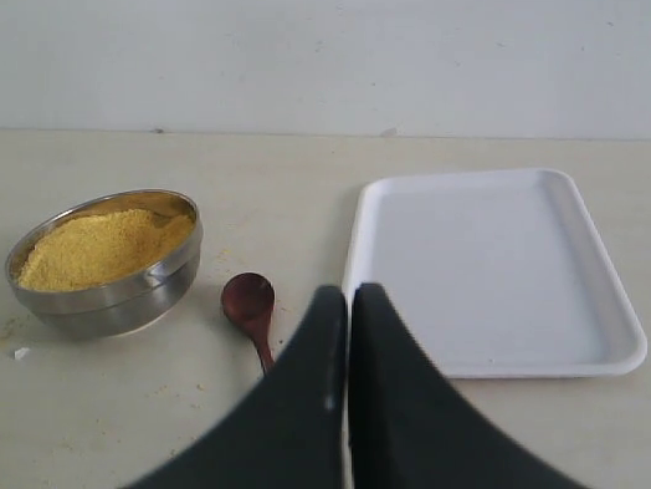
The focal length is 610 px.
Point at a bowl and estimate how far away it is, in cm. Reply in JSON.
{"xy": [116, 307], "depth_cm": 42.0}
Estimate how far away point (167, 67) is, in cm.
76.7
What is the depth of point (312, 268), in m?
0.505
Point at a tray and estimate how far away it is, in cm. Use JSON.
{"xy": [492, 264], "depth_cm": 48.0}
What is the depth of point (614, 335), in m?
0.394
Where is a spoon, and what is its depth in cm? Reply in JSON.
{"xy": [249, 295], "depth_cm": 46.5}
